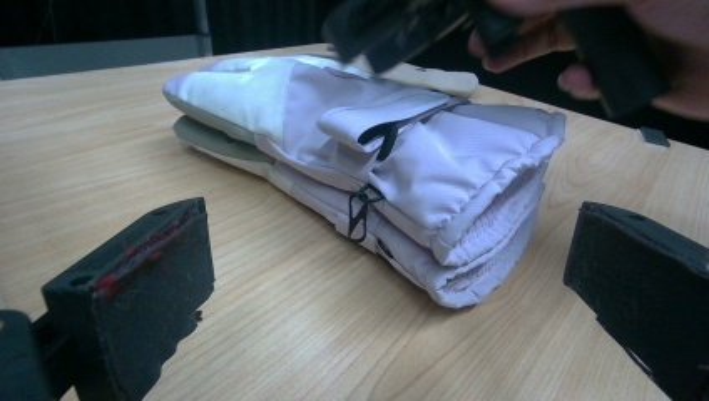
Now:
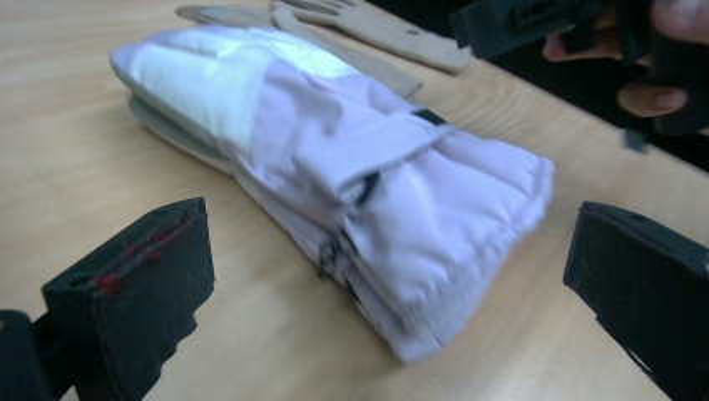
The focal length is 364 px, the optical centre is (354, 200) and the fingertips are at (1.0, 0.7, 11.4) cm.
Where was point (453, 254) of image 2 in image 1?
[474, 180]
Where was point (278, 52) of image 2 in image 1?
[302, 64]
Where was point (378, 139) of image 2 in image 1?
[394, 104]
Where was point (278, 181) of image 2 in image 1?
[309, 158]
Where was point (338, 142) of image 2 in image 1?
[358, 109]
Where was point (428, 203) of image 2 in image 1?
[446, 148]
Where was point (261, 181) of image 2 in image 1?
[293, 162]
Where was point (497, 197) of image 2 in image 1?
[511, 138]
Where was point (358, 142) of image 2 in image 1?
[376, 107]
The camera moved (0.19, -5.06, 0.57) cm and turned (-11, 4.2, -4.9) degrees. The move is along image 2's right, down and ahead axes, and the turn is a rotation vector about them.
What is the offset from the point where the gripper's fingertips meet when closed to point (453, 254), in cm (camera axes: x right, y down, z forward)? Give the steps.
In image 1: (474, 180)
Lens distortion: small
With the camera's turn undone = (474, 180) rotated by (11, -4.2, 4.9) degrees = (452, 119)
Parallax in y = 119 - 254 = -135 px
Pixels from centre = 119 - 200 = -81 px
Depth = (focal length × move down - pixels from centre × move ahead) / parallax = (364 × (-5.06) - (-81) × 0.57) / (-135) = (-1841.84 - (-46.17)) / (-135) = -1795.67 / (-135) = 13.3 cm
Right of the camera = (x - centre x) × depth / focal length = (453 - 354) × 13.3 / 364 = 3.6 cm
Down from the camera = (y - centre y) × depth / focal length = (254 - 200) × 13.3 / 364 = 2.0 cm
From the fingertips = (right, down, depth) - fingertips = (3.6, 2.0, 13.3) - (1.0, 0.7, 11.4) = (2.6, 1.3, 1.9) cm
Between the fingers? maybe
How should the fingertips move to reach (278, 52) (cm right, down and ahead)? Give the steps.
In image 1: (302, 64)
Lens distortion: small
With the camera's turn undone = (302, 64) rotated by (11, -4.2, 4.9) degrees = (284, -31)
Parallax in y = -31 - 52 = -83 px
Pixels from centre = -31 - 200 = -231 px
Depth = (focal length × move down - pixels from centre × move ahead) / parallax = (364 × (-5.06) - (-231) × 0.57) / (-83) = (-1841.84 - (-131.67)) / (-83) = -1710.17 / (-83) = 20.6 cm
Right of the camera = (x - centre x) × depth / focal length = (278 - 354) × 20.6 / 364 = -4.3 cm
Down from the camera = (y - centre y) × depth / focal length = (52 - 200) × 20.6 / 364 = -8.4 cm
From the fingertips = (right, down, depth) - fingertips = (-4.3, -8.4, 20.6) - (1.0, 0.7, 11.4) = (-5.3, -9.1, 9.2) cm
Between the fingers? no
